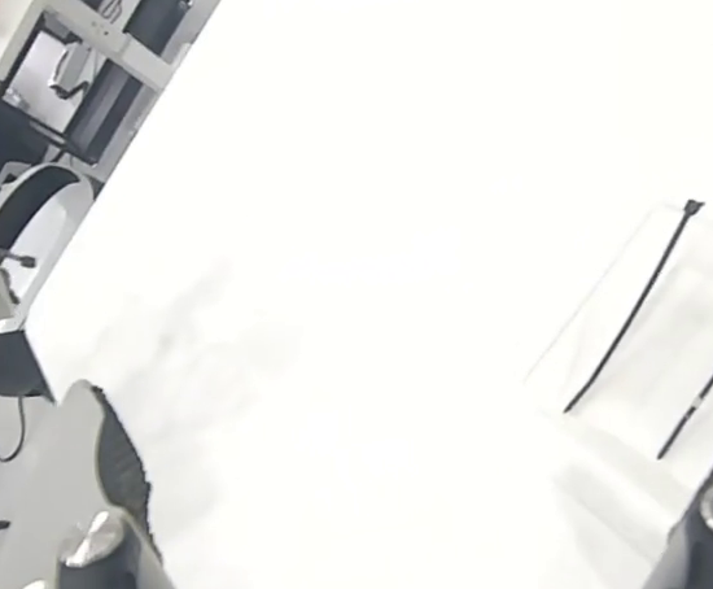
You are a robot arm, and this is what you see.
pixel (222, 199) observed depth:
0.526 m
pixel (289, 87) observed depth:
0.515 m
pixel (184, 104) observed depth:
0.636 m
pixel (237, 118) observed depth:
0.555 m
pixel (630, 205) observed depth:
0.264 m
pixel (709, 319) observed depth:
0.219 m
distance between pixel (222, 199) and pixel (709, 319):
0.409 m
